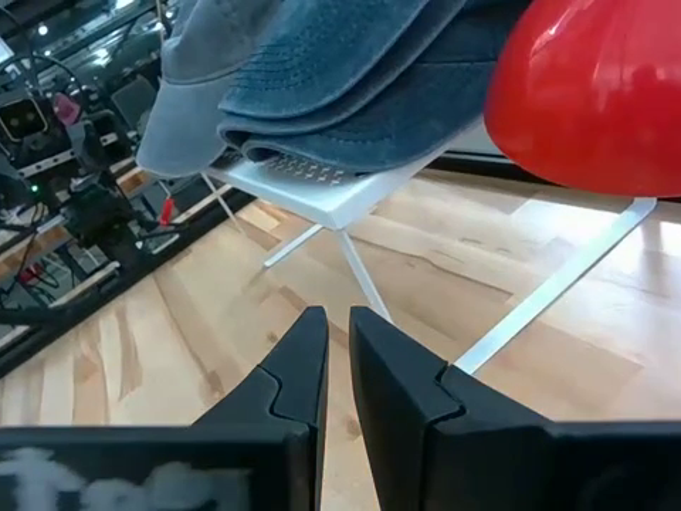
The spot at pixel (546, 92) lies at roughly 0.200 metres from the camera.
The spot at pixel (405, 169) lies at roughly 0.234 metres from the camera.
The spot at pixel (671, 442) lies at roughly 0.036 metres from the camera.
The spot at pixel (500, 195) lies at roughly 0.467 metres from the camera.
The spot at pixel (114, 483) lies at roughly 0.032 metres from the camera.
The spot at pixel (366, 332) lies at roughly 0.091 metres from the camera.
